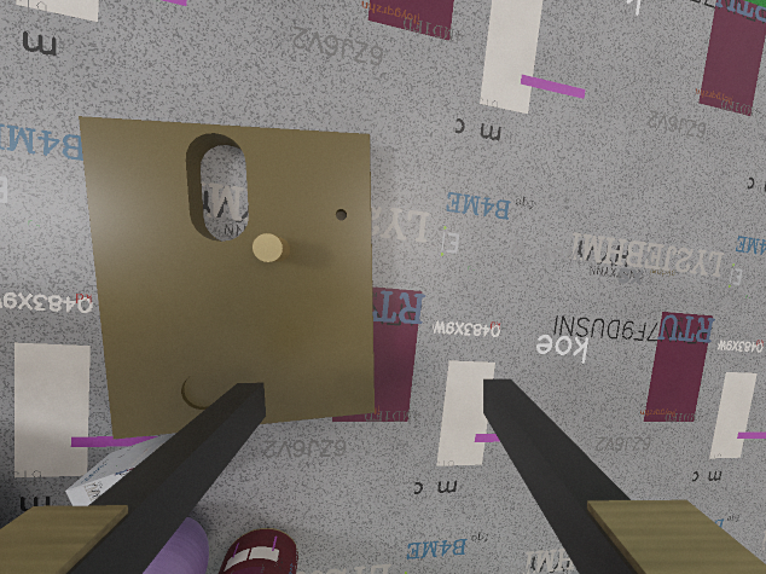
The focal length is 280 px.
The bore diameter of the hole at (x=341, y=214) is 0.7 cm.
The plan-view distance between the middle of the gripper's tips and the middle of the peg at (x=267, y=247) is 9.3 cm.
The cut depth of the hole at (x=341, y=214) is 0.9 cm.
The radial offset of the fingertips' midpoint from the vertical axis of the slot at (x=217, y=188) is 14.3 cm.
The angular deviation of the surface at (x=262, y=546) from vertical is 0°.
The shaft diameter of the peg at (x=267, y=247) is 1.6 cm.
